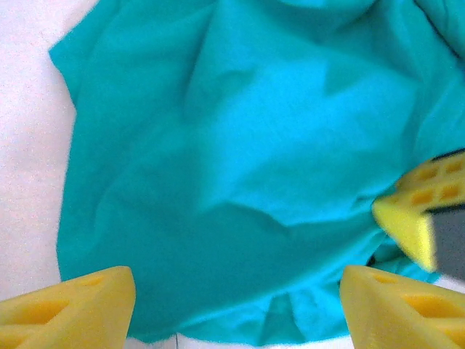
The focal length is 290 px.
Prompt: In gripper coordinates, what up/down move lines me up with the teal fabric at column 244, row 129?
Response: It's 3 cm up in the gripper's frame.

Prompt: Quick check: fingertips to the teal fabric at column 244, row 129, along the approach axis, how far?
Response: It's 7 cm.

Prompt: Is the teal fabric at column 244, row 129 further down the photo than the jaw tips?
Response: No.

